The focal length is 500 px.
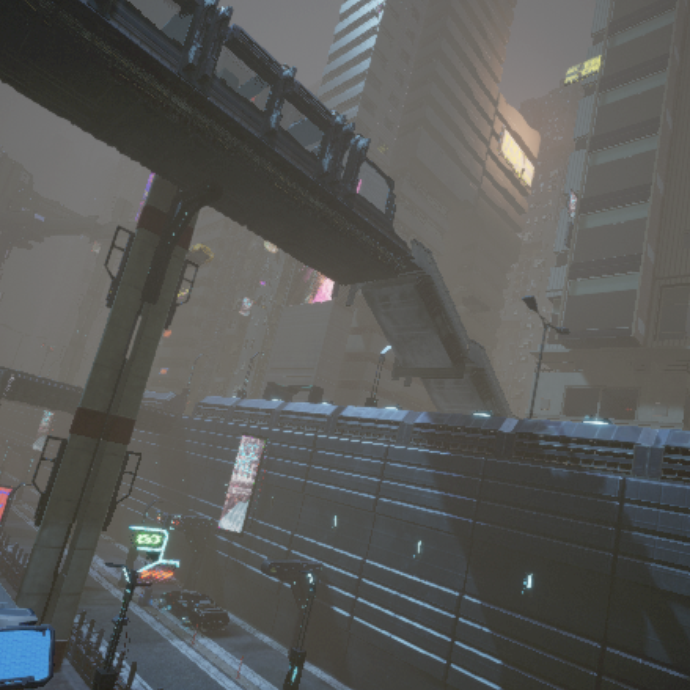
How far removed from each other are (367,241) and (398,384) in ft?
103

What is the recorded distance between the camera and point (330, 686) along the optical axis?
22536 millimetres

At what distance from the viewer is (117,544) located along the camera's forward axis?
145 ft

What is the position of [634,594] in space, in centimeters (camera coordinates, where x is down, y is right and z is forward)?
(877, 1014, 1596)

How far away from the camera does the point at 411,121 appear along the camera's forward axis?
59809 millimetres

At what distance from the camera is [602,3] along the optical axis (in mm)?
52719

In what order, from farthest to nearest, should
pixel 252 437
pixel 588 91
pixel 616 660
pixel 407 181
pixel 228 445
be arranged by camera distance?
1. pixel 407 181
2. pixel 588 91
3. pixel 228 445
4. pixel 252 437
5. pixel 616 660

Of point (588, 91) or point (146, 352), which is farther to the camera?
point (588, 91)

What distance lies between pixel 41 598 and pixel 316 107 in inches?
863

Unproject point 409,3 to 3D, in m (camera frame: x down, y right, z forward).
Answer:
(-39.48, 7.93, 63.37)

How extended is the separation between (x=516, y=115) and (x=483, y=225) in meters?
18.5

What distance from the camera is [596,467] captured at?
61.3 ft

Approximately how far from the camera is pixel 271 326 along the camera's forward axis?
213ft

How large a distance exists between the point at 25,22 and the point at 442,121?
169 ft

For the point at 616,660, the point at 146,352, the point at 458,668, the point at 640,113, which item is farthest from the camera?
the point at 640,113

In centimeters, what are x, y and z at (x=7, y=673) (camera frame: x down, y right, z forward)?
(733, -745, 1109)

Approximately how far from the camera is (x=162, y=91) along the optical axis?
59.3 feet

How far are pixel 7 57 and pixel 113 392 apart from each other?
11779mm

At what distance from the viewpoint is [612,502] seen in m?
17.4

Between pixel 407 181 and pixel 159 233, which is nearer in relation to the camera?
pixel 159 233

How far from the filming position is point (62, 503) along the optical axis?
65.8 feet

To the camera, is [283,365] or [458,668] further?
[283,365]

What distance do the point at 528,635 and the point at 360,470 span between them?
1197cm
